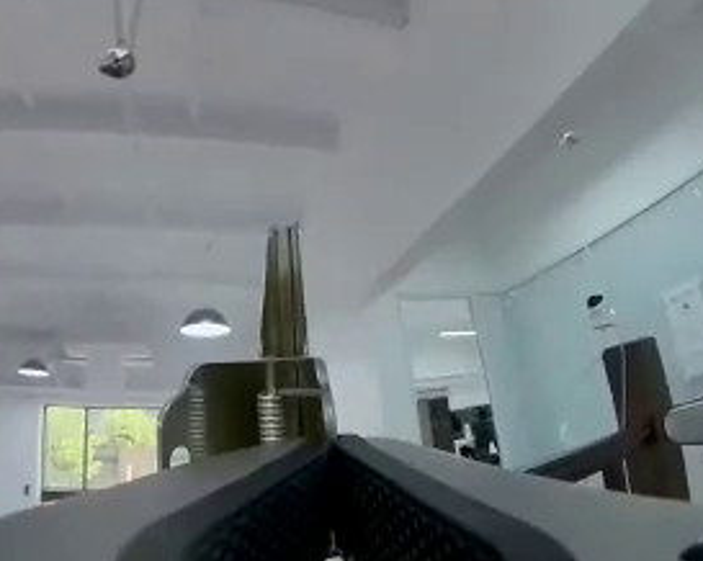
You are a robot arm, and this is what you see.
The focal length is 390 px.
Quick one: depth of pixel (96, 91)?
About 2614 mm from the camera.
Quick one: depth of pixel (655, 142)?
About 2563 mm from the camera.
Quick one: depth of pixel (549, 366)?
About 3727 mm from the camera.
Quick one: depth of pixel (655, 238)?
About 2707 mm from the camera.
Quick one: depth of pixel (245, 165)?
About 3792 mm from the camera.
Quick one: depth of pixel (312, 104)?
About 3200 mm from the camera.
